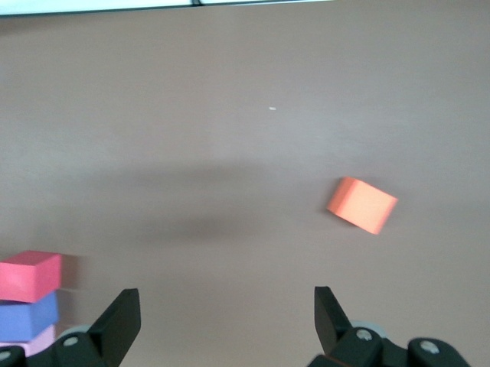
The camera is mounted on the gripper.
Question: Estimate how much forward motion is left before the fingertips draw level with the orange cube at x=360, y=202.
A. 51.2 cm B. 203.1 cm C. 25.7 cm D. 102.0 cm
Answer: C. 25.7 cm

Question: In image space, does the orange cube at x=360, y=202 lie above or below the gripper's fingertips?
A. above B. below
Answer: A. above

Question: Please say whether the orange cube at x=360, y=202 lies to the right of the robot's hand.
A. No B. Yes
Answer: B. Yes

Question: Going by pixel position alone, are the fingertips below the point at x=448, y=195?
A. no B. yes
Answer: B. yes

